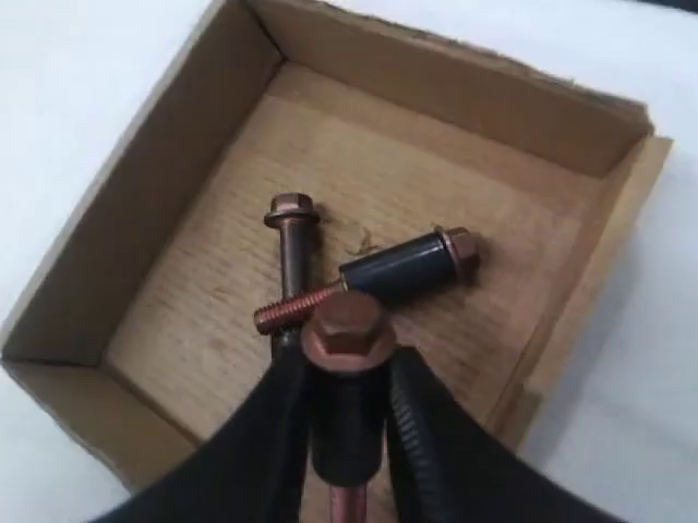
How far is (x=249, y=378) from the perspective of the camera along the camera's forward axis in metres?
0.197

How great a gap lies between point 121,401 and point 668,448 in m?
0.180

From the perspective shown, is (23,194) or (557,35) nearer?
(557,35)

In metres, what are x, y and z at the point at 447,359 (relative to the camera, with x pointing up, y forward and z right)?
(-0.040, 0.178, 0.033)

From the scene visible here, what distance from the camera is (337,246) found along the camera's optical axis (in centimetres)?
20.2

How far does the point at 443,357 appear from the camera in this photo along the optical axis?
179mm

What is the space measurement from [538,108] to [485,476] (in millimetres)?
125

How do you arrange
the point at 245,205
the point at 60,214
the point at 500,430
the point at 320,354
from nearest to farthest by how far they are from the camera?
1. the point at 320,354
2. the point at 500,430
3. the point at 245,205
4. the point at 60,214

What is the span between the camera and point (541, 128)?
0.172 m

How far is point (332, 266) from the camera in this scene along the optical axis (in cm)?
20.1

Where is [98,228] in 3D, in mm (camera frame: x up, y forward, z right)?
(3, 191, -88)

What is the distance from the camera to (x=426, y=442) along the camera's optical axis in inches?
3.13

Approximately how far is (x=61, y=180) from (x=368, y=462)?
0.693 feet

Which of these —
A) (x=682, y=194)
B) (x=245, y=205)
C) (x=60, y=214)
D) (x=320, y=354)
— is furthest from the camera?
(x=60, y=214)

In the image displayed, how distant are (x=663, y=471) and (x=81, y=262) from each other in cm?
19.7

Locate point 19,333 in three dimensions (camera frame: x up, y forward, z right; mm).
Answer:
(-32, 180, -110)

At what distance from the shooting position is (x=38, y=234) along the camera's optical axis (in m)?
0.248

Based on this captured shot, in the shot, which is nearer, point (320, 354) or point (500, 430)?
point (320, 354)

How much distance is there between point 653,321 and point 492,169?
7.1 centimetres

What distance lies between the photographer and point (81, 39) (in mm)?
279

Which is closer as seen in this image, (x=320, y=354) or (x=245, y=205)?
(x=320, y=354)

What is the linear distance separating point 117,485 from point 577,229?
18.9 cm

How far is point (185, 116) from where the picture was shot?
204 mm
